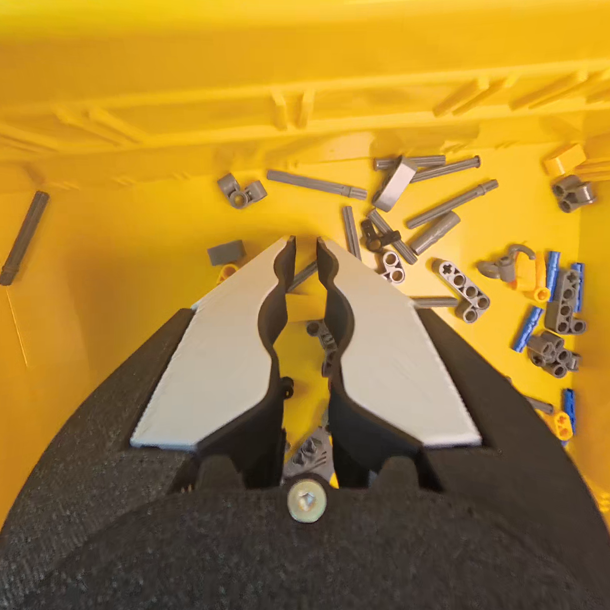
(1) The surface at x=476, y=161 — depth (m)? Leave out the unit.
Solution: 0.143
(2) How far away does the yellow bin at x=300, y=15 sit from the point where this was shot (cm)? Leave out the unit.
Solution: 4.9
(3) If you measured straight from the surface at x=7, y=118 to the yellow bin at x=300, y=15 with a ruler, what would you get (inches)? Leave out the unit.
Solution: 2.7
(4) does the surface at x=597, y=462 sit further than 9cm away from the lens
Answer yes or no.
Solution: yes
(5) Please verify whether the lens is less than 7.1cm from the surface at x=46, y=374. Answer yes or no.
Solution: no
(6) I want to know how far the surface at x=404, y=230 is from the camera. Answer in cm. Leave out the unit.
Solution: 15.4
